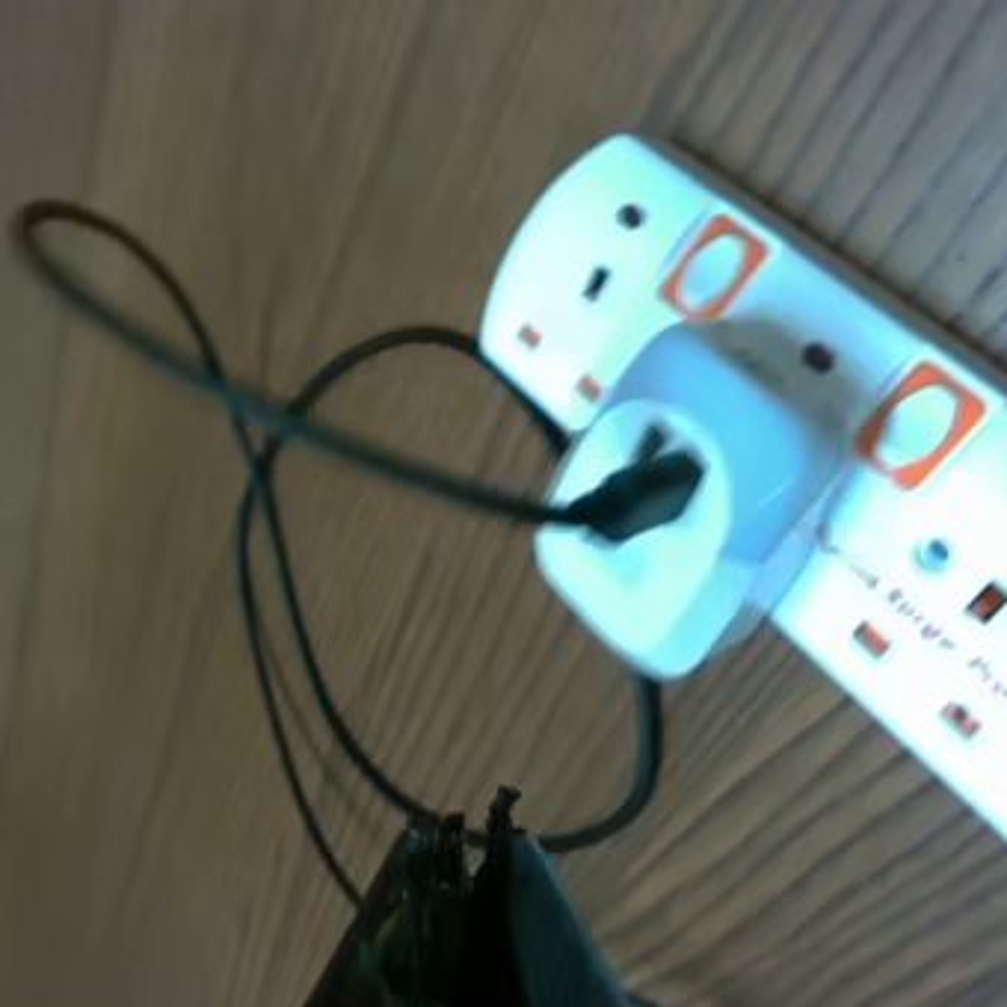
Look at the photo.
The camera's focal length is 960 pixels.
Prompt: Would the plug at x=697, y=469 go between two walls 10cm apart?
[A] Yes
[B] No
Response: A

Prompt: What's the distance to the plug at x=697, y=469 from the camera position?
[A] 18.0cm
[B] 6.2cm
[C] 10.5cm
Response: A

